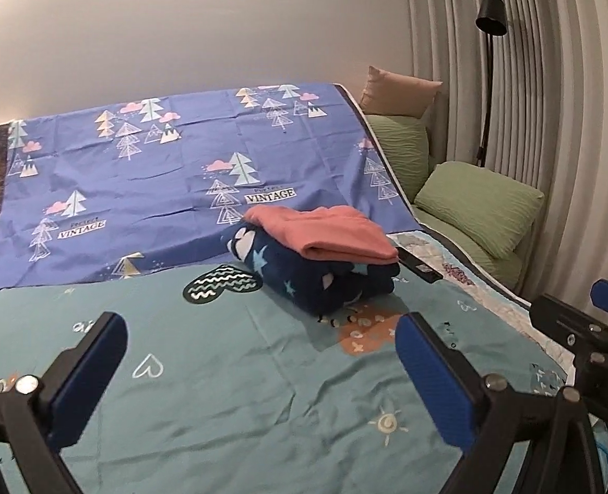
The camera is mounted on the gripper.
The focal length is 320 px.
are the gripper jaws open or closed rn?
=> open
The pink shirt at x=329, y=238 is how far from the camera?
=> 463 millimeters.
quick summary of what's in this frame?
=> A gripper with blue pads faces a bed or sofa draped in printed sheets, with a pile of folded fabric on top, green cushions at the right and curtains behind.
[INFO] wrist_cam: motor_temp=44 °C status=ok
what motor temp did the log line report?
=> 44 °C
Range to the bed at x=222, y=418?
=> 309 millimeters.
